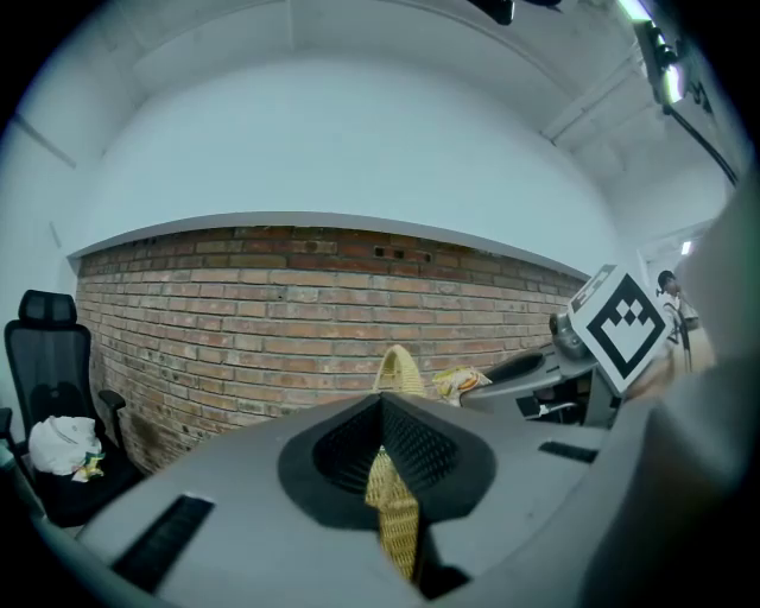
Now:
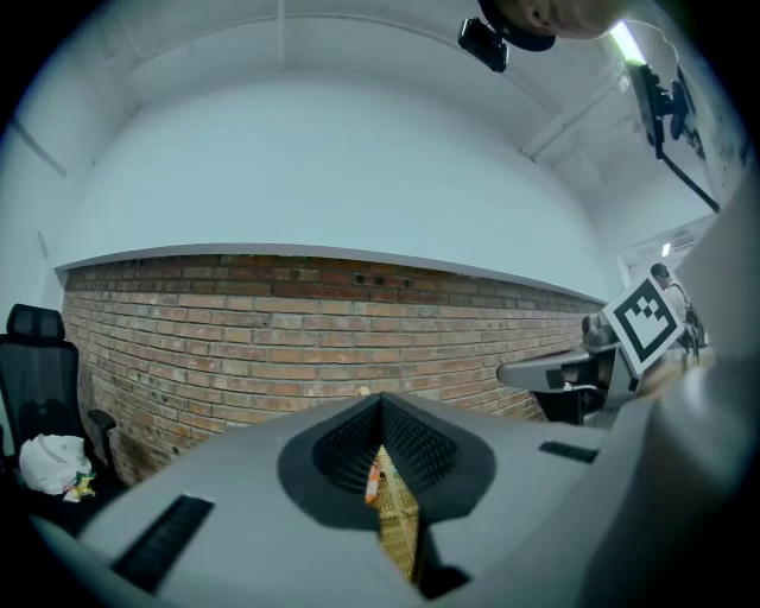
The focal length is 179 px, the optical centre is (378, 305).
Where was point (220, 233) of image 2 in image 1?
[234, 203]
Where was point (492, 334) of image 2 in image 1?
[513, 316]
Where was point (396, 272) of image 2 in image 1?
[416, 246]
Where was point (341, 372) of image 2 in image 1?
[358, 348]
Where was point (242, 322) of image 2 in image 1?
[257, 295]
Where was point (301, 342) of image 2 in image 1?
[317, 316]
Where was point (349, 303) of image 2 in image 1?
[368, 276]
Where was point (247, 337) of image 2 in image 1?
[261, 311]
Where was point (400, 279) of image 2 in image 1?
[421, 254]
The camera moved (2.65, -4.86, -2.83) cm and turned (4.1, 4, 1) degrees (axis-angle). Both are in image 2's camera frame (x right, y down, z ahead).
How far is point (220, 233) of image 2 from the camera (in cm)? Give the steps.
Same point in image 1: (234, 203)
Lens distortion: too large to triangulate
Depth ≈ 44.4 cm
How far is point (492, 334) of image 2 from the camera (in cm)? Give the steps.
Same point in image 1: (513, 316)
Lens distortion: too large to triangulate
Depth ≈ 80.8 cm
